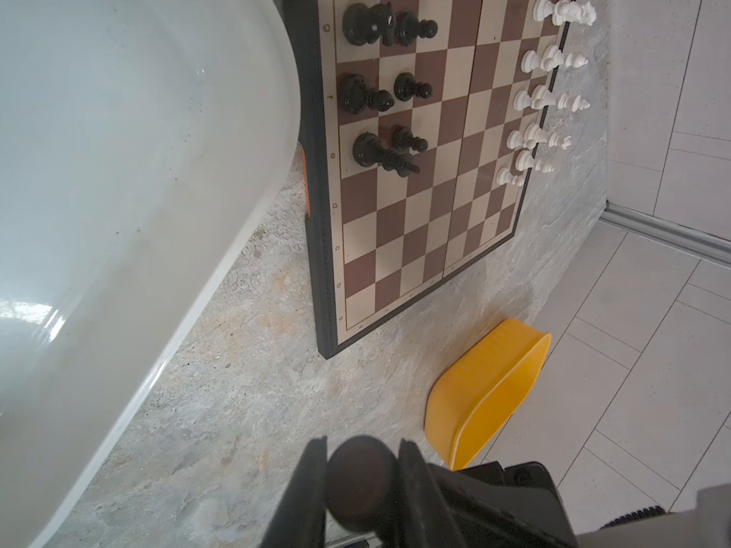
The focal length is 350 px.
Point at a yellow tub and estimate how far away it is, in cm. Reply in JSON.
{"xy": [479, 391], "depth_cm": 47.2}
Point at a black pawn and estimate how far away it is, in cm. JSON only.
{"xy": [409, 86], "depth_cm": 22.1}
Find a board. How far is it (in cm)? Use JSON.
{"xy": [395, 231], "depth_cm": 28.4}
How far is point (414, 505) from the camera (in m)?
0.067
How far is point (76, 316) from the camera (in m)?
0.175
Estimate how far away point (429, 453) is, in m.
0.626
